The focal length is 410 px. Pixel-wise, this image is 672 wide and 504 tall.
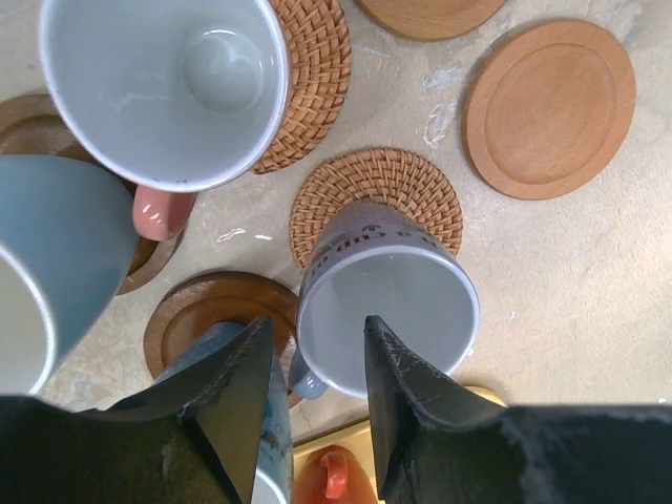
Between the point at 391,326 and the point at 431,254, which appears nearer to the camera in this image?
the point at 431,254

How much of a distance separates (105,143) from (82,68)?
22mm

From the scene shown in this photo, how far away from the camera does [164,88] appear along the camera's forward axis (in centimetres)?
16.8

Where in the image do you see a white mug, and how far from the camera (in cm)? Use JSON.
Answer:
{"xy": [168, 84], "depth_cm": 17.2}

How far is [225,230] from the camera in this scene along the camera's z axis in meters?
0.23

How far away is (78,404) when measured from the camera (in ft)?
0.91

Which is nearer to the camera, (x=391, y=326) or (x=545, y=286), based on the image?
(x=391, y=326)

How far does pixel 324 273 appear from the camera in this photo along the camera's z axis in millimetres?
139

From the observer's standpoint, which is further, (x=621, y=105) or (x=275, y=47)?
(x=621, y=105)

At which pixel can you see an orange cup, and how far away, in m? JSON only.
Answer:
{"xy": [331, 477], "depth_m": 0.246}

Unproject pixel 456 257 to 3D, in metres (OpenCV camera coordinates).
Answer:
(0.070, 0.001, 0.249)

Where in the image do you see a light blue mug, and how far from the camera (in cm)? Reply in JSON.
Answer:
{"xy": [48, 261], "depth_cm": 12.9}

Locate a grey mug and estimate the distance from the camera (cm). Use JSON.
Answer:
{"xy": [389, 305], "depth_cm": 20.1}

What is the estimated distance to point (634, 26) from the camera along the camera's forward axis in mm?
203

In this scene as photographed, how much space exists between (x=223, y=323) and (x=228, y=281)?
0.090 feet

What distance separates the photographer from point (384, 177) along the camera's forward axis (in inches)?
8.72

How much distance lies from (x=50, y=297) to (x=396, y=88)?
175 millimetres

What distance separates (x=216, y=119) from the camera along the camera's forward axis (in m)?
0.19

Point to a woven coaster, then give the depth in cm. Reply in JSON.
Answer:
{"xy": [372, 184], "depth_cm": 22.3}

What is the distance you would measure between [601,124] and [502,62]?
0.216 ft

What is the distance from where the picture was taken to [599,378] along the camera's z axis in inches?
11.62

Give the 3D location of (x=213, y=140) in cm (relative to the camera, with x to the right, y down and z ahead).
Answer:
(-4.8, -4.3, 15.3)
